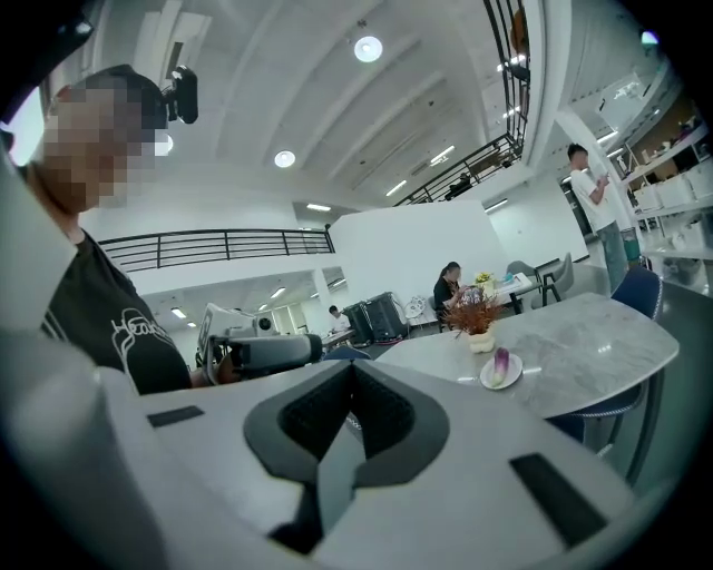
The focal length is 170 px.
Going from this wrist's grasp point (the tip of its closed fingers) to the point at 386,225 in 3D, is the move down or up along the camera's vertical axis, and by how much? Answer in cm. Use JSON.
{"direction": "up", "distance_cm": 146.7}

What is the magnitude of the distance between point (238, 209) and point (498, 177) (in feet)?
23.475

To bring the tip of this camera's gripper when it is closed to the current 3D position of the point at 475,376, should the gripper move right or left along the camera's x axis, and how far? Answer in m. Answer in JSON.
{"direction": "right", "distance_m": 0.406}

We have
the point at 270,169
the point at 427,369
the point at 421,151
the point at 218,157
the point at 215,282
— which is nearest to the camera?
the point at 427,369

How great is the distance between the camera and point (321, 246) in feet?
18.270

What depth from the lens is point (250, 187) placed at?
4420 mm

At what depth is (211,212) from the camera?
11.365 ft

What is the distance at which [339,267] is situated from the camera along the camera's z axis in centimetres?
556.1

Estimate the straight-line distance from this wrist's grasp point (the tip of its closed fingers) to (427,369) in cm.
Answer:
69.9

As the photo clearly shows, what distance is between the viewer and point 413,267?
3.700 meters

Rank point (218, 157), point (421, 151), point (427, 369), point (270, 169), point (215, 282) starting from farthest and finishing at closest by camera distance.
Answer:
point (421, 151), point (270, 169), point (218, 157), point (215, 282), point (427, 369)

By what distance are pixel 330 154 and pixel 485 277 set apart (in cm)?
644.5

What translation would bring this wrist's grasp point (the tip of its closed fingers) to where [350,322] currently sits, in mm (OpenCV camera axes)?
(-110, 1038, 4321)

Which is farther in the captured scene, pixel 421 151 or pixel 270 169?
pixel 421 151

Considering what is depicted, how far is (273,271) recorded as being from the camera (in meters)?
4.143

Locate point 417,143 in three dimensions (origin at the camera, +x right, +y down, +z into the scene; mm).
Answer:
(2464, -5470, 5340)

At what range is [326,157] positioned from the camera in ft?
17.906

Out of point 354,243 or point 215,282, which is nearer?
point 215,282

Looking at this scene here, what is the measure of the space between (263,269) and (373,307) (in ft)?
9.542

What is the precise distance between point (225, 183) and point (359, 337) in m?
5.962

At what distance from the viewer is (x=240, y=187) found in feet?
13.741

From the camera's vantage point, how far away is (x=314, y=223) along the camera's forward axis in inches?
235.02

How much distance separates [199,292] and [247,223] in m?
2.257

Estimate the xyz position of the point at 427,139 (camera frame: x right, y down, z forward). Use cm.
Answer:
(285.1, -558.6, 518.5)

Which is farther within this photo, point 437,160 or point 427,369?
point 437,160

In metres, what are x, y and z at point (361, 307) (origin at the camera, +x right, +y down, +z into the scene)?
(0.172, 0.674, 4.267)

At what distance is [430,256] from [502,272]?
145.3 cm
